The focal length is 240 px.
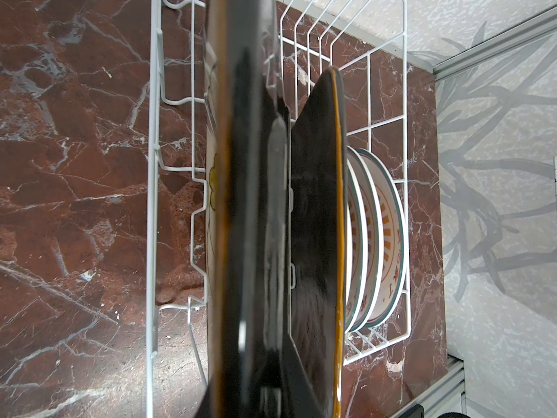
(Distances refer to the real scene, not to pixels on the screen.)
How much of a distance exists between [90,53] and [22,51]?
5.4 centimetres

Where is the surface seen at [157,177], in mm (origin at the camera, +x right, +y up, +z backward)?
(-141, 34, -268)

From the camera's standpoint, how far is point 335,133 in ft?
0.442

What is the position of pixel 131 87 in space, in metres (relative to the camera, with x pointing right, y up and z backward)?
(-0.167, 0.128, -0.259)

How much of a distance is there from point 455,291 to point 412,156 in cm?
38.3

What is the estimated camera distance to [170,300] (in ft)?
0.911

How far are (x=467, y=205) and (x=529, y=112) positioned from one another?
219 mm

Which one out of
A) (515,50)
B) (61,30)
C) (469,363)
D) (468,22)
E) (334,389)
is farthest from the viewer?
(469,363)

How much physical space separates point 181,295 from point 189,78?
0.828 feet

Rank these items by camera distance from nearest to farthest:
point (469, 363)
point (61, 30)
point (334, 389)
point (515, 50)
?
point (334, 389), point (61, 30), point (515, 50), point (469, 363)

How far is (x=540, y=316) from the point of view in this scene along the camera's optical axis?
0.570 m

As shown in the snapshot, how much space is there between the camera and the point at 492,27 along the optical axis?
567 millimetres

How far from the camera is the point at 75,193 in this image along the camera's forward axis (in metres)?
0.228

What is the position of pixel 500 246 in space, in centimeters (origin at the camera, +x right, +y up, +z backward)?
(52.4, -8.4, -61.9)

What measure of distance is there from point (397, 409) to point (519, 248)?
43.2cm

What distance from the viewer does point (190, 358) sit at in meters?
0.289

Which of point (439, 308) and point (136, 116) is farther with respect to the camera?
point (439, 308)

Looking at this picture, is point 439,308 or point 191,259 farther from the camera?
point 439,308

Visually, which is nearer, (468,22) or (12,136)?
(12,136)

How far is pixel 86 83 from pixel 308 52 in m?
0.323

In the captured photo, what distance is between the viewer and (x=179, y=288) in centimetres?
28.3

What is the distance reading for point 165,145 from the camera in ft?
0.913

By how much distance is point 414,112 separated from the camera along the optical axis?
1.938ft
